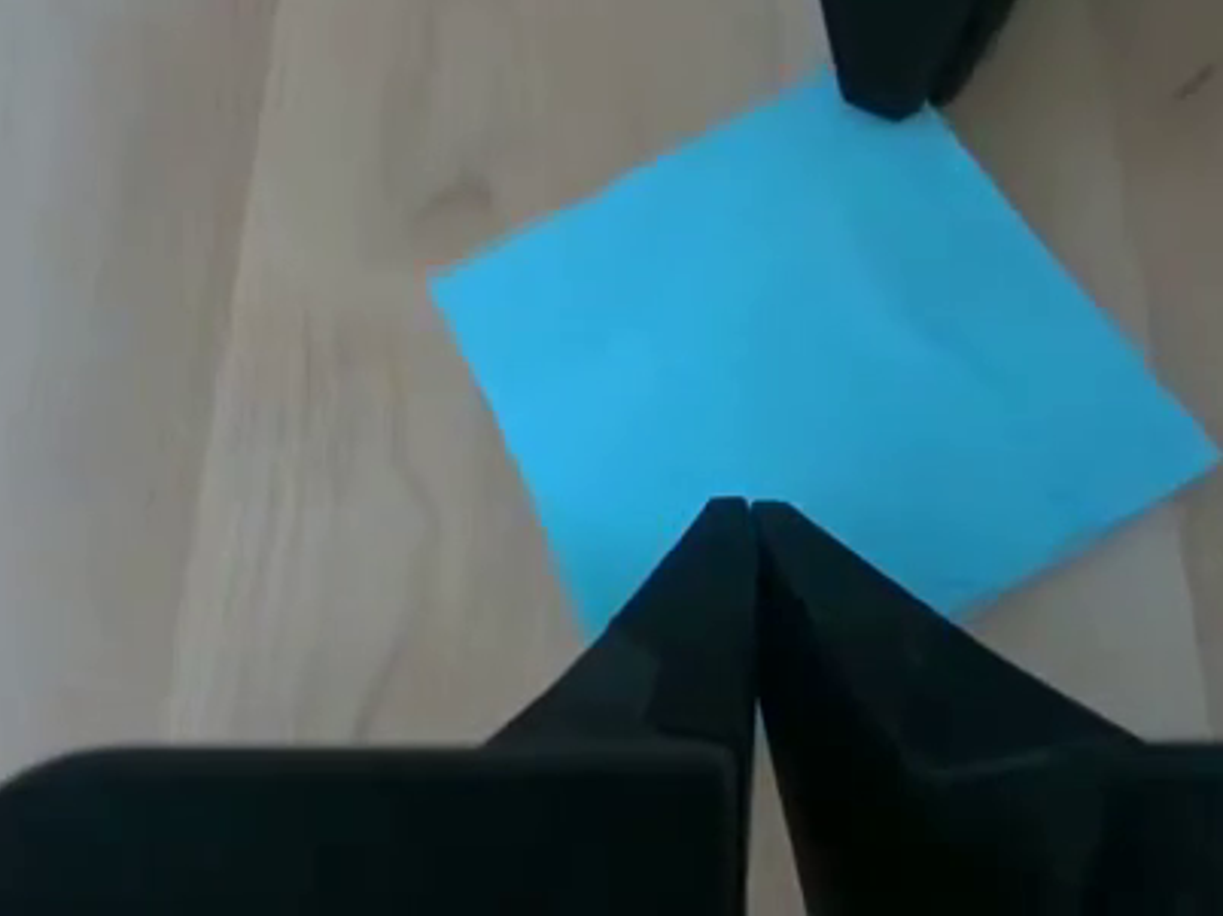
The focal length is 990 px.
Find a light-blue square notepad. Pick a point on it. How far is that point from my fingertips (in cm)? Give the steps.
Where the fingertips would meet: at (755, 549), depth ≈ 11.0 cm
Light-blue square notepad: at (789, 327), depth ≈ 13.2 cm
Ahead = object depth − fingertip depth = 13.2 − 11.0 = 2.2 cm
Right of the fingertips ≈ 0.7 cm
Down from the fingertips ≈ -2.6 cm
Total distance = √(ahead² + right² + down²) = √(2.2² + 0.7² + (-2.6)²) = 3.5 cm
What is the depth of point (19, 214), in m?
0.182
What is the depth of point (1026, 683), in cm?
6.6
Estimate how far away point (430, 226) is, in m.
0.157
